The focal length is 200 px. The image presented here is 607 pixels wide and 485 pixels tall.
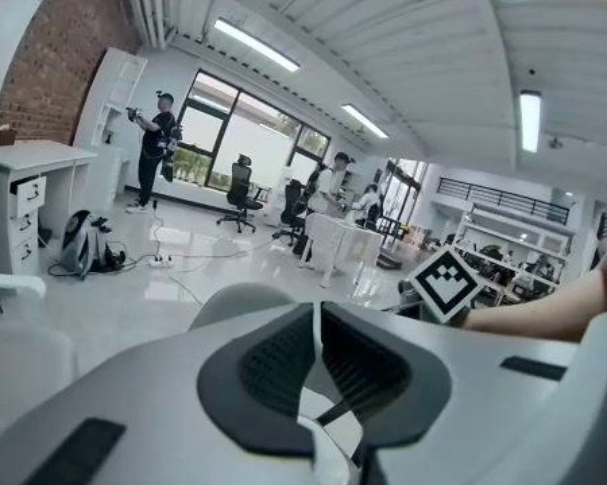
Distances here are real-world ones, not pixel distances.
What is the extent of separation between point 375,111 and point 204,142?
3.179 meters

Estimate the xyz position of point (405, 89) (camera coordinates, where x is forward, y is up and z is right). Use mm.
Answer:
(2105, 2078, 1401)

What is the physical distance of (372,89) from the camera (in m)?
2.398

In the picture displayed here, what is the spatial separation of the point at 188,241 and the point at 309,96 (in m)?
3.409

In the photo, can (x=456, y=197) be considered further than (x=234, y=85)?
Yes

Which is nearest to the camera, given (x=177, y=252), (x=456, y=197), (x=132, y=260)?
(x=132, y=260)

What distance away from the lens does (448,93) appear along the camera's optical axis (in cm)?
176.9

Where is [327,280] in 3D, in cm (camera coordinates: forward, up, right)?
(240.2, -45.8, 27.4)

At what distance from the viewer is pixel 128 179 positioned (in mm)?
2701

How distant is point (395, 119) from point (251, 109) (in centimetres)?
280.8

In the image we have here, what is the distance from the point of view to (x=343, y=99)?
3040 mm

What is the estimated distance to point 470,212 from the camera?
2963 millimetres

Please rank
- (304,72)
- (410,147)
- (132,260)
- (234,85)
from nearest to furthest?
(132,260) → (304,72) → (234,85) → (410,147)

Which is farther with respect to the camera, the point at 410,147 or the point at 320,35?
the point at 410,147

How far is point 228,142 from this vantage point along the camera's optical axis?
3.574 metres

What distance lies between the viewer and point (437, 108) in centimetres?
217.8

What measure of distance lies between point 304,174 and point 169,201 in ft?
9.509

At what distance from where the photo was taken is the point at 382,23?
1172 millimetres

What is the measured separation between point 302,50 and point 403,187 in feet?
13.646

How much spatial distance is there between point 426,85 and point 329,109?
2.297 meters

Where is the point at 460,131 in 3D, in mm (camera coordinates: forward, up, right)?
(2443, 1738, 2569)

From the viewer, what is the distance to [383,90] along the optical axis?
7.686 ft
